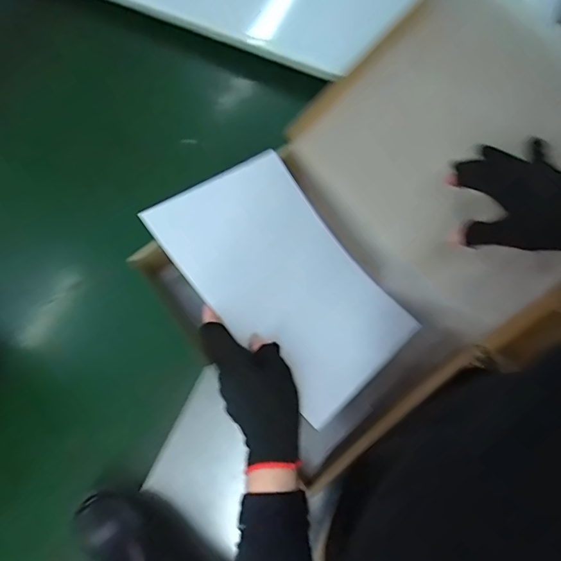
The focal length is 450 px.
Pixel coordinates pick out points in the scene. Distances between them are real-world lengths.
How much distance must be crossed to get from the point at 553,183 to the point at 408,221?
0.142 m

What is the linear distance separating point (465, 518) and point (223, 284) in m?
0.355

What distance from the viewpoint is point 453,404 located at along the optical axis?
459 millimetres

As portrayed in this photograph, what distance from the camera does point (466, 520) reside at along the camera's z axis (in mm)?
448

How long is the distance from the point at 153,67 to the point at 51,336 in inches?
24.02

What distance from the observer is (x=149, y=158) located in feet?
3.424

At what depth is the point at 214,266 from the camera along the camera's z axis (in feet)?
1.753

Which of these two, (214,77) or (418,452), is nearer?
(418,452)

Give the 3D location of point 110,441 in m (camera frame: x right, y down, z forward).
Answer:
(-0.341, 0.321, 0.898)

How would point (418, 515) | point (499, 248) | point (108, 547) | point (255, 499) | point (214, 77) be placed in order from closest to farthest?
point (255, 499), point (499, 248), point (418, 515), point (108, 547), point (214, 77)

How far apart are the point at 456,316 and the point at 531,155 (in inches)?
7.16

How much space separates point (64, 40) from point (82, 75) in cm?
7.2

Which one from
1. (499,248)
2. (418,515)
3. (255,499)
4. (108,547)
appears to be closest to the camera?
(255,499)

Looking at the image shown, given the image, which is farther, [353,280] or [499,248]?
[353,280]

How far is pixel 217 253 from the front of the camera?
0.534m

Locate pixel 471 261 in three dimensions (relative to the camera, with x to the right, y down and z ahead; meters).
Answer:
(0.192, -0.019, 0.450)

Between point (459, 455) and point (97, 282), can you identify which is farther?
point (97, 282)

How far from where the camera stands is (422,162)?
18.94 inches

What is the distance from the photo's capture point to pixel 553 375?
0.396 metres

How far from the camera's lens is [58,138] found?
99.3 cm

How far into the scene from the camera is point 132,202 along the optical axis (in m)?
1.053

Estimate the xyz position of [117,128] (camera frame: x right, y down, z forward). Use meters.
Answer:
(-0.369, -0.344, 1.017)

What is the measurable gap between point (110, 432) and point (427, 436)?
2.211 feet
